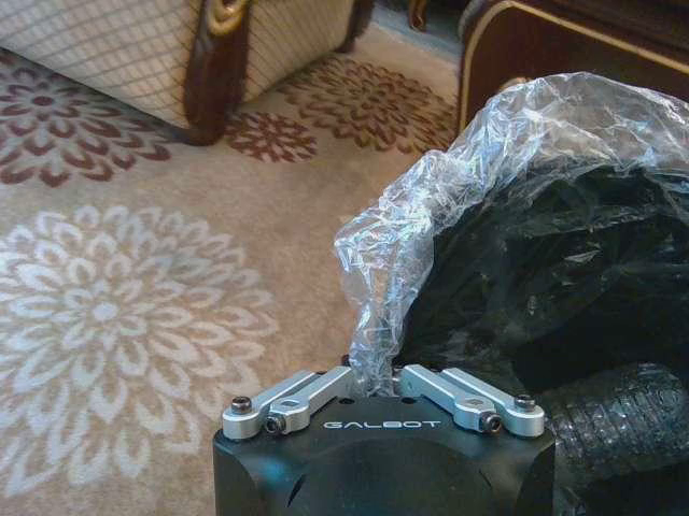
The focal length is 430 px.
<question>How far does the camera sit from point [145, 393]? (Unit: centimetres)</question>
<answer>About 51.5 centimetres.</answer>
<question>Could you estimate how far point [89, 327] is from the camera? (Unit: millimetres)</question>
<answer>Close to 556 millimetres.</answer>
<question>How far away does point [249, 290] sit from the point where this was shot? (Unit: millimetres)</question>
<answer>663 millimetres.</answer>
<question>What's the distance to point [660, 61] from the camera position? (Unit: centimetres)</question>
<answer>That's 62.6 centimetres.</answer>
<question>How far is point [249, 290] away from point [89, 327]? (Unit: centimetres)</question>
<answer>Close to 21.9 centimetres.</answer>
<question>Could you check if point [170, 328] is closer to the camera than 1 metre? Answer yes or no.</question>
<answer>yes</answer>
